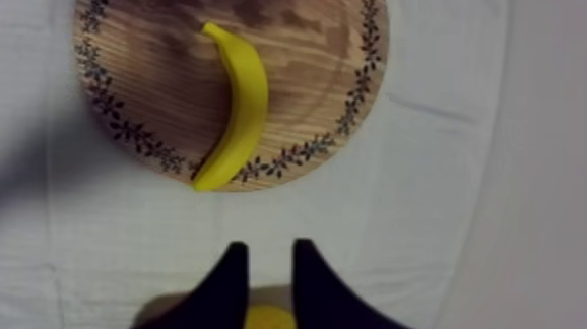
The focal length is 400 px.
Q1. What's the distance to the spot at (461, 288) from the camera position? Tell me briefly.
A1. The depth of the spot at (461, 288) is 53.7 cm.

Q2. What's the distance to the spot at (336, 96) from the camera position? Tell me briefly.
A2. The depth of the spot at (336, 96) is 38.6 cm.

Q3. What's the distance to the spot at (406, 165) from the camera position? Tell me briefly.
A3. The depth of the spot at (406, 165) is 45.2 cm.

